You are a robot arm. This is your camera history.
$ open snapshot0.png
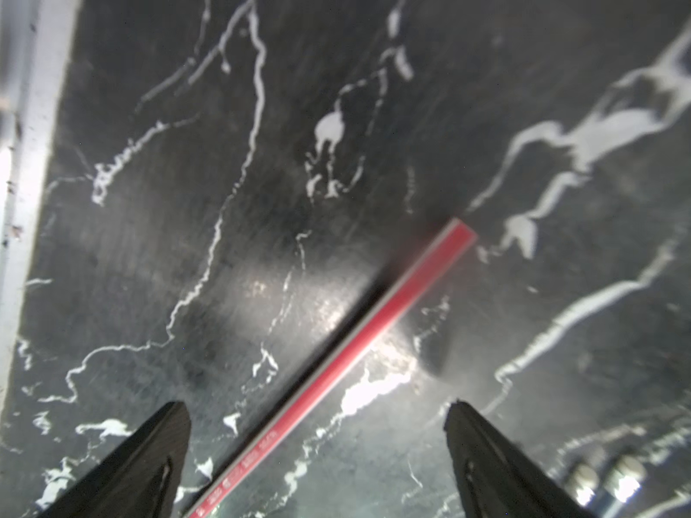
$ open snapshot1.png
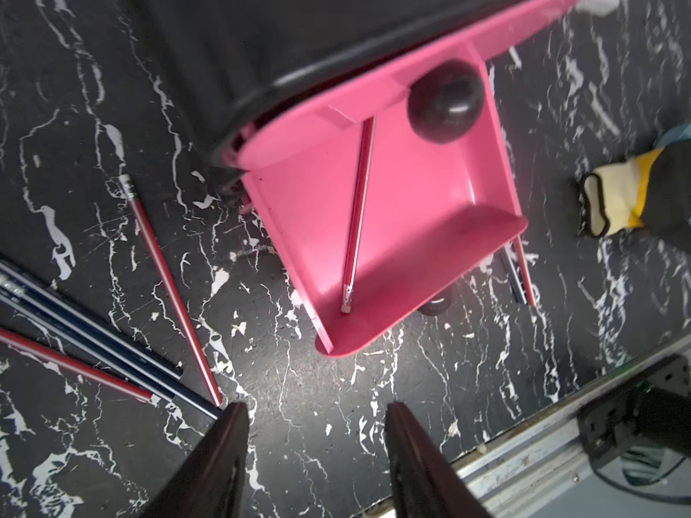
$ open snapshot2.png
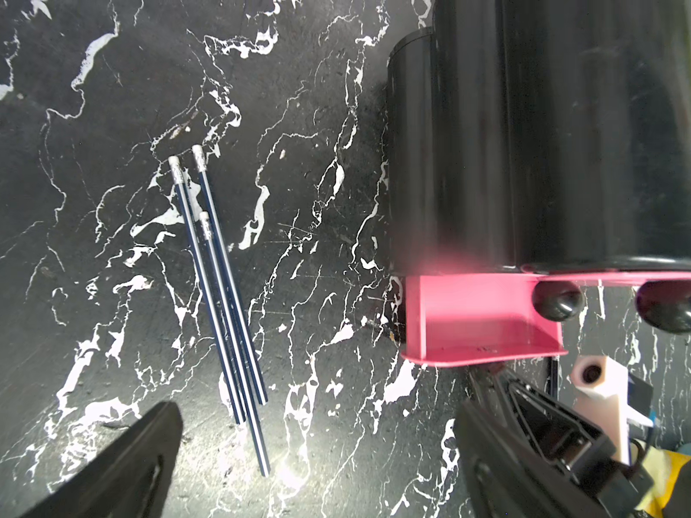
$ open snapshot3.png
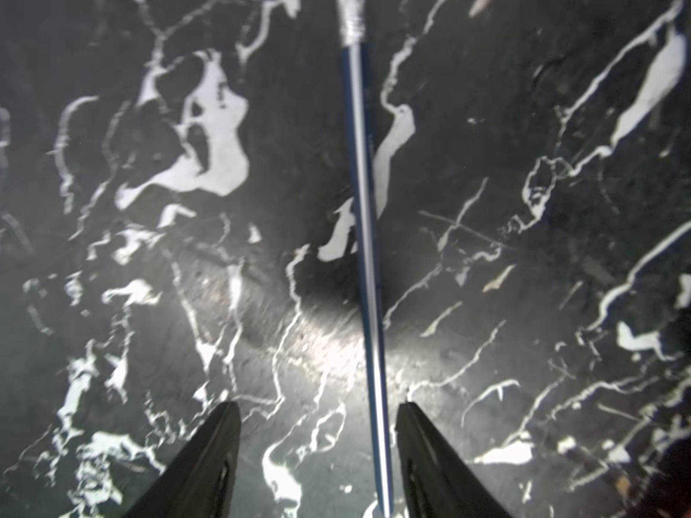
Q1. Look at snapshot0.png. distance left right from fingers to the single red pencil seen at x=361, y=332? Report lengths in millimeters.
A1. 13 mm right, more or less.

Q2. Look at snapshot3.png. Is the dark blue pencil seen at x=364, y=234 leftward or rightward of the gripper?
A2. Right, that's it.

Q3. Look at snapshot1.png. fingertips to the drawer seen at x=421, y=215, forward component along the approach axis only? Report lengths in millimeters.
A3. Around 148 mm forward.

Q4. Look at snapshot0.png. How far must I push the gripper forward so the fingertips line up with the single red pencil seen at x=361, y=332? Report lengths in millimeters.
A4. It's 9 mm.

